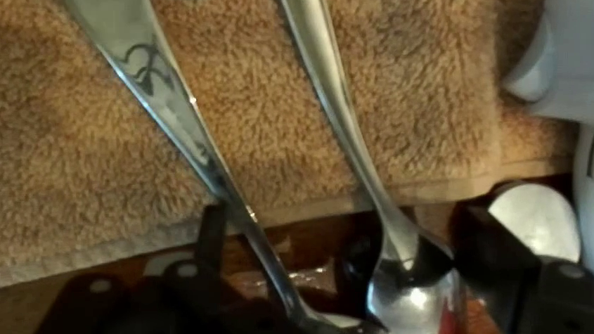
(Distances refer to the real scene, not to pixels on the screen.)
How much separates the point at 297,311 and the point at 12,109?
107mm

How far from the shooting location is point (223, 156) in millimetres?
160

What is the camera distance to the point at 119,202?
5.91 inches

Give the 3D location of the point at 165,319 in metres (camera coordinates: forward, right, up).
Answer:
(0.110, -0.029, -0.033)

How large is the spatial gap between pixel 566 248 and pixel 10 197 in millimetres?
187

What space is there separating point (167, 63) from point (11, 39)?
0.145 feet

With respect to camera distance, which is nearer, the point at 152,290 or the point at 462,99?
the point at 152,290

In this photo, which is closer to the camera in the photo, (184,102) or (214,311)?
(214,311)

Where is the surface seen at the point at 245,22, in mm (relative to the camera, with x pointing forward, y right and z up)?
(161, -16, 45)

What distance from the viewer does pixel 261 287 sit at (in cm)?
16.7

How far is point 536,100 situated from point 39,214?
16.2 centimetres

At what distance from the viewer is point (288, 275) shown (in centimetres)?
17.1

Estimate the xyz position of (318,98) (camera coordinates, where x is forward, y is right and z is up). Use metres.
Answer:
(0.169, 0.006, 0.022)

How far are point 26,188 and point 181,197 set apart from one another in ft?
0.146

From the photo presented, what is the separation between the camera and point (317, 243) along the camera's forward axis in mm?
175

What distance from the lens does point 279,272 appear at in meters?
0.168

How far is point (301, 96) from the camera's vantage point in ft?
0.551

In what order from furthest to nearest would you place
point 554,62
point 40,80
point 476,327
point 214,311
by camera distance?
point 476,327, point 554,62, point 40,80, point 214,311

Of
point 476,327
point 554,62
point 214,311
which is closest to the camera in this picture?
point 214,311

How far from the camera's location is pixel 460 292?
0.175 meters

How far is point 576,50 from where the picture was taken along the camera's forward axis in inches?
6.27

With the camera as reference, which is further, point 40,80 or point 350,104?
point 350,104
